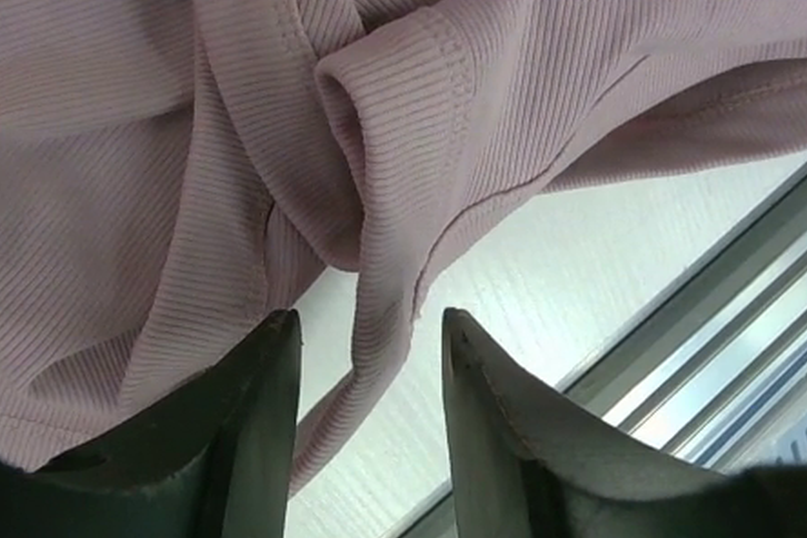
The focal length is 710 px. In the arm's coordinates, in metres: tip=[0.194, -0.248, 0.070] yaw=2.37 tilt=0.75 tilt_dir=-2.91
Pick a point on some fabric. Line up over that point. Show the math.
Fabric: at (175, 71)
Where the gripper would land: (368, 327)
Error right in the image ≈ -0.032 m
Error up in the image ≈ 0.053 m
Image right, in the arm's axes = (cos(yaw), sin(yaw)) = (cos(2.37), sin(2.37)) = (-0.717, 0.697)
Image up, in the arm's axes = (-sin(yaw), cos(yaw)) = (-0.697, -0.717)
Move = error right × image right + error up × image up = -0.032 × (-0.717, 0.697) + 0.053 × (-0.697, -0.717) = (-0.014, -0.060) m
Target = tip + move = (0.194, -0.248) + (-0.014, -0.060) = (0.180, -0.308) m
Length of the move = √((-0.014)² + (-0.060)²) = 0.062 m
Lined up before the move (within 0.02 m)? 0.062 ≥ 0.02, so no
